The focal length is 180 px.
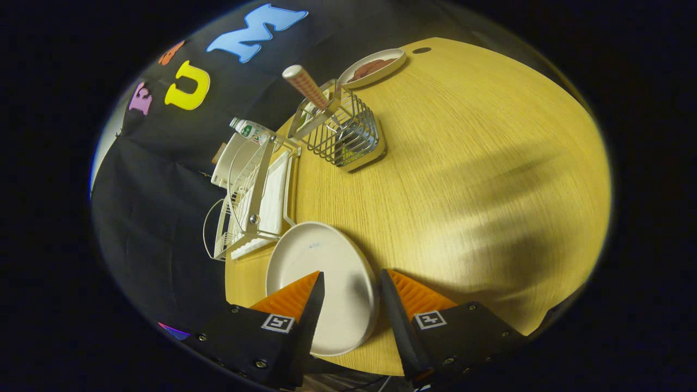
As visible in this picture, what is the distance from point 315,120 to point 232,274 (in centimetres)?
64.4

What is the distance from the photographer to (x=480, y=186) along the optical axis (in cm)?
11.9

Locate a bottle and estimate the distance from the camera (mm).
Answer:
[250, 129], 422 mm

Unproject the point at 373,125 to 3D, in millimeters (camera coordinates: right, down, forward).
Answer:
(25, -112, 205)

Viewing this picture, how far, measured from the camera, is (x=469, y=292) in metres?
0.09

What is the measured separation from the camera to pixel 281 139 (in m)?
0.34

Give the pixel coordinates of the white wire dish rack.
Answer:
(250,185)

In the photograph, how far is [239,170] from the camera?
466 millimetres

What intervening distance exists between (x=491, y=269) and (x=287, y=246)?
251 millimetres

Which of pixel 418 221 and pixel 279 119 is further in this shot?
pixel 279 119

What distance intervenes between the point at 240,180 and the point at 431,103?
1.768 feet

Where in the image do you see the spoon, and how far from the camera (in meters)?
[304, 84], 0.092 meters

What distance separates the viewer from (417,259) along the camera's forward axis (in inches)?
5.20

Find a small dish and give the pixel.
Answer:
[375,65]

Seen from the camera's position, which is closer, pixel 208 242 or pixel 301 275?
pixel 301 275

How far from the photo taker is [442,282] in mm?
110

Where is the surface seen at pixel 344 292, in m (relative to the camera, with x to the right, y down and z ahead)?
(-0.009, 0.107, 0.164)

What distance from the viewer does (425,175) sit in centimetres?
16.0

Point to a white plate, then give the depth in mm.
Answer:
[341, 283], 172 mm

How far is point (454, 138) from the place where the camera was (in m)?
0.15

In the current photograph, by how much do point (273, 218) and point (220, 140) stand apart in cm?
71.0

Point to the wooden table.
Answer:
(479, 179)

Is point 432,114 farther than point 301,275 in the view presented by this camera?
No
